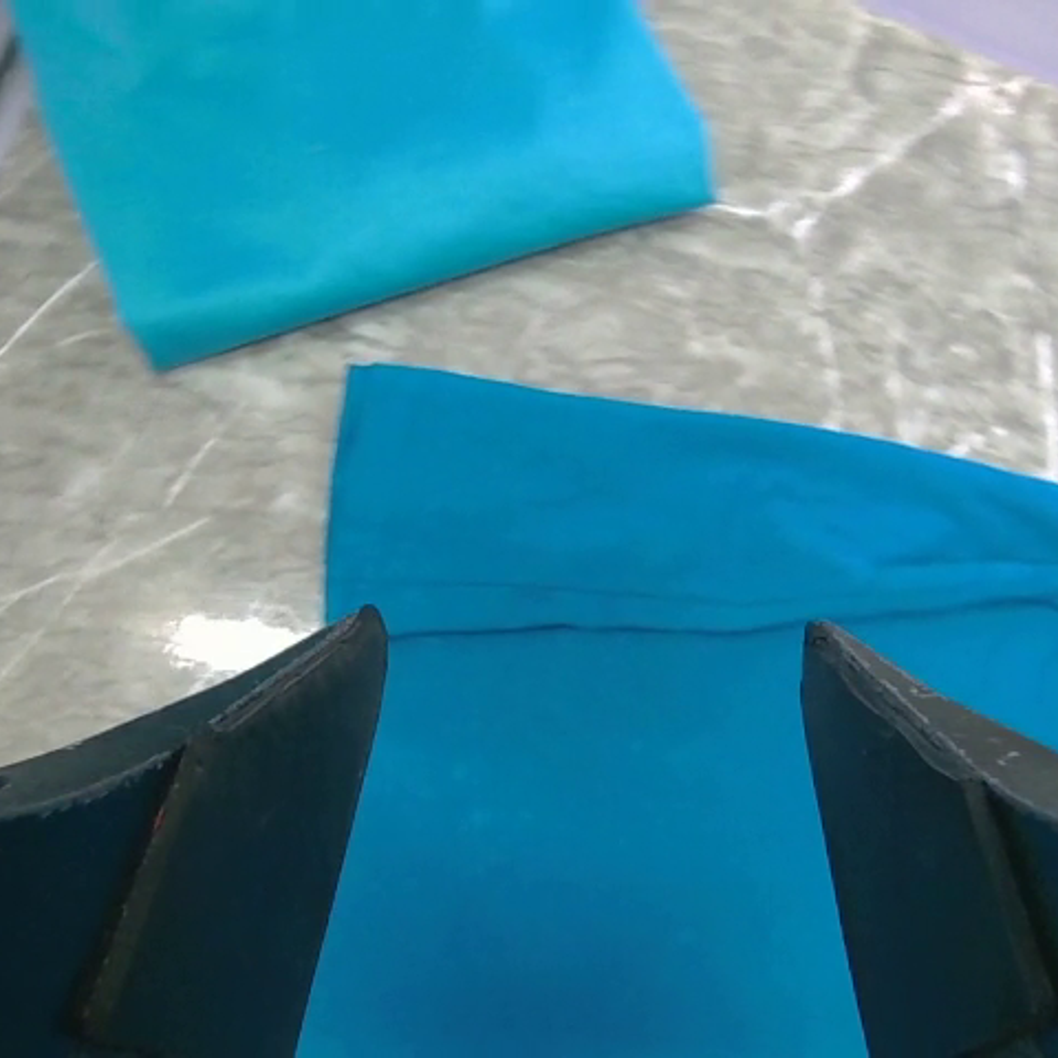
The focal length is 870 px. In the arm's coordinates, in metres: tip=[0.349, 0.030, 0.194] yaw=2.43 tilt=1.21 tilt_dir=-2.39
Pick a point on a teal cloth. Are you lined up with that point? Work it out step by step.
Teal cloth: at (283, 164)
Going straight down, the gripper lands at: (469, 728)
Gap right in the image ~ -0.088 m
Gap up in the image ~ 0.199 m
Image right, in the arm's axes = (cos(yaw), sin(yaw)) = (cos(2.43), sin(2.43)) = (-0.757, 0.653)
Image up, in the arm's axes = (-sin(yaw), cos(yaw)) = (-0.653, -0.757)
Move = gap right * image right + gap up * image up = -0.088 * (-0.757, 0.653) + 0.199 * (-0.653, -0.757) = (-0.063, -0.208) m
New position = tip + move = (0.349, 0.030) + (-0.063, -0.208) = (0.286, -0.178) m
Length of the move = sqrt((-0.063)**2 + (-0.208)**2) = 0.217 m
Lined up (within 0.02 m)? 0.217 >= 0.02, so no
